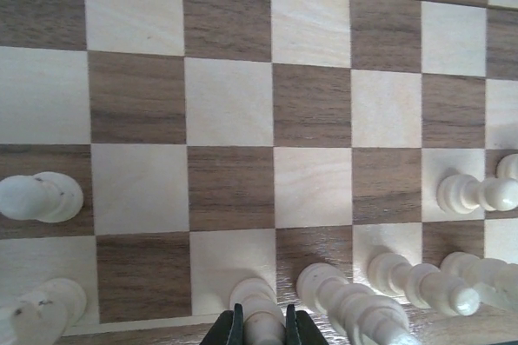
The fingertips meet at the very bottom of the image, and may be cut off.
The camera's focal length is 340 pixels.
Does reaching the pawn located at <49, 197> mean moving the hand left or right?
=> Left
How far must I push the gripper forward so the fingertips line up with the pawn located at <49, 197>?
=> Roughly 1.0 centimetres
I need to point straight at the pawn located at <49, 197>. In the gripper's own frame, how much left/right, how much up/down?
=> Left 5.8 centimetres, up 3.5 centimetres
